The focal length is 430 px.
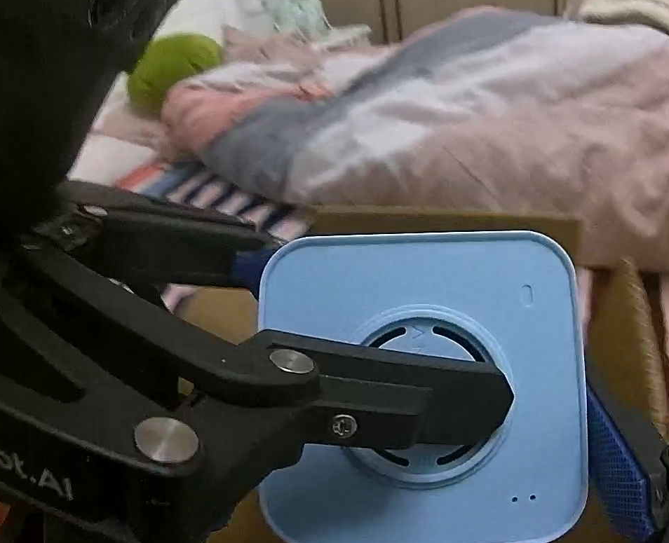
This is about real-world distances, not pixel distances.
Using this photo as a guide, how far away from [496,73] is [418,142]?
0.168m

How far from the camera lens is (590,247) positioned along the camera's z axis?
0.354 meters

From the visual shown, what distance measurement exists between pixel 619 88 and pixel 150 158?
842 mm

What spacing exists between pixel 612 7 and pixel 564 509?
2.508 feet

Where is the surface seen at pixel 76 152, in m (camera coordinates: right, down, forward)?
(-0.075, -0.032, 0.103)

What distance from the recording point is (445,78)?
505 mm

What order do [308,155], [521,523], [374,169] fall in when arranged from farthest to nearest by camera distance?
1. [308,155]
2. [374,169]
3. [521,523]

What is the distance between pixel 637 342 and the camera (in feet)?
0.382

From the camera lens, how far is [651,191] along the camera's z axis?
0.298 metres

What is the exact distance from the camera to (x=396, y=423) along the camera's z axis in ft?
0.238

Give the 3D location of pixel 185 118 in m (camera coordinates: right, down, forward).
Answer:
(-0.268, -0.258, 0.688)

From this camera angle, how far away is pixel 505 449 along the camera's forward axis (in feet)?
0.301

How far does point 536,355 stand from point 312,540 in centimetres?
7.4

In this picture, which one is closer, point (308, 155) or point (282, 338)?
point (282, 338)

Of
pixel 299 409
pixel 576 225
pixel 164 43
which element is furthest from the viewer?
pixel 164 43

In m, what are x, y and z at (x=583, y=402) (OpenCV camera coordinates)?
(0.059, 0.033, 0.090)

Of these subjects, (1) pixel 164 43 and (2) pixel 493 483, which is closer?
(2) pixel 493 483

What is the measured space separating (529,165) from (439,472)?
1.189 ft

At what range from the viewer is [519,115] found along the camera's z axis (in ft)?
1.373

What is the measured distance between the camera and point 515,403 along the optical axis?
94mm

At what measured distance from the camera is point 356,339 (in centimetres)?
10.4

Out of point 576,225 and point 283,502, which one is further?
point 576,225

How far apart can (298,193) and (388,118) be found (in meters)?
0.149
